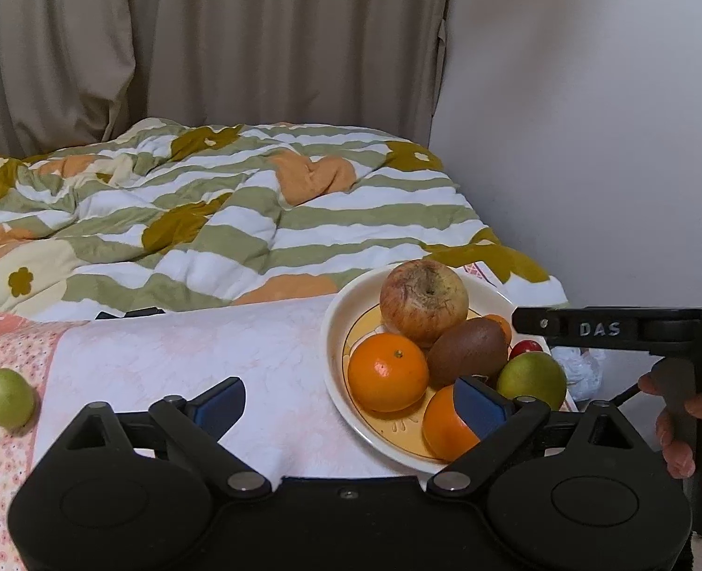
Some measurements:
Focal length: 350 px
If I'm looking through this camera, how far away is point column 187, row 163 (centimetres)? 86.9
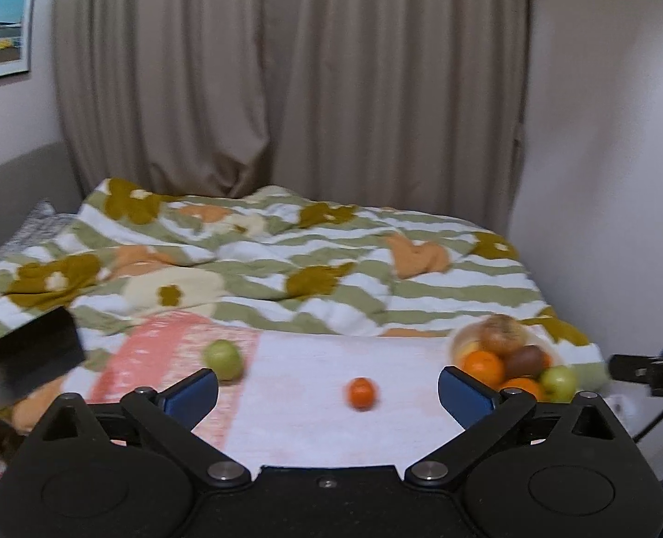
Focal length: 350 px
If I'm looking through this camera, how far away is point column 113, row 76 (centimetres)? 116.8
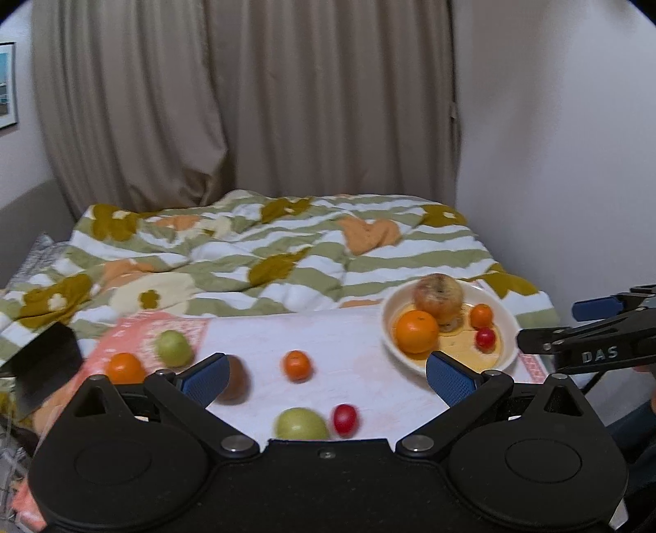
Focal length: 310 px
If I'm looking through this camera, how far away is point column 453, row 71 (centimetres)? 108.4
